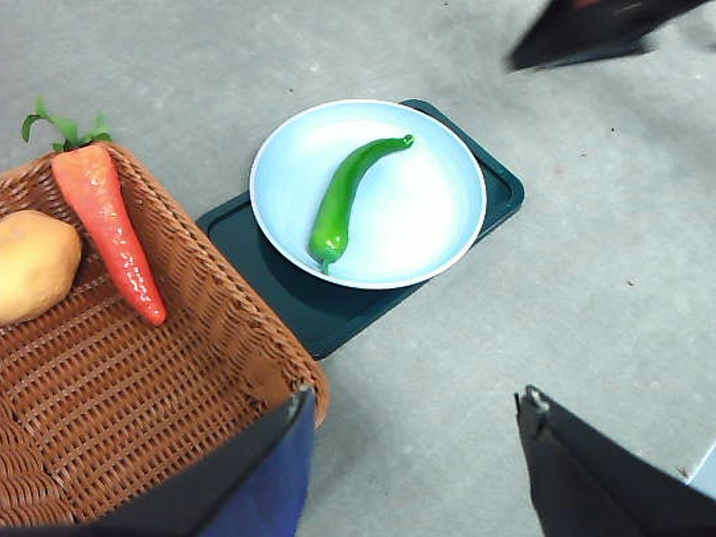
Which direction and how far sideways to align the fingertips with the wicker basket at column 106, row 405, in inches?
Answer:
left 8.5 in
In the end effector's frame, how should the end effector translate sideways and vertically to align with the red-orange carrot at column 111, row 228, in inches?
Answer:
left 8.6 in / down 1.6 in
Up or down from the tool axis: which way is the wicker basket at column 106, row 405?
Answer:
down
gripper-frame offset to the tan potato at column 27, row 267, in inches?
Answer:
left 10.2 in / down 2.2 in / forward 10.4 in
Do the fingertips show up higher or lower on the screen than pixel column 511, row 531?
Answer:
higher
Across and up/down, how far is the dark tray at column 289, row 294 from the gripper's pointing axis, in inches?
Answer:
left 4.1 in / down 4.1 in
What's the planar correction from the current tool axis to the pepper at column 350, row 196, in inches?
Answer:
left 2.3 in / down 1.4 in
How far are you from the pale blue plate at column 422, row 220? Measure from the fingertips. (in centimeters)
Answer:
41.4 cm
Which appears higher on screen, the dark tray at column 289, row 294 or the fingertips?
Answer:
the dark tray at column 289, row 294
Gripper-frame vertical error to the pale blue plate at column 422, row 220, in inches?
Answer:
down 2.4 in
